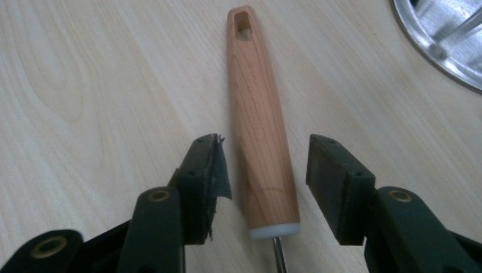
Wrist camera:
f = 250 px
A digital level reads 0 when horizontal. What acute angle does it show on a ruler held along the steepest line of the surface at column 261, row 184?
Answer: 16 deg
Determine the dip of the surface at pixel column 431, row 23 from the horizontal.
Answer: 2 deg
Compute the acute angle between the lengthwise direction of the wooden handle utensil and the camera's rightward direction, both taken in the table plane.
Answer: 84 deg
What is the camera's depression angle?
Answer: 74 deg
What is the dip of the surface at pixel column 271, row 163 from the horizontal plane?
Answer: 8 deg
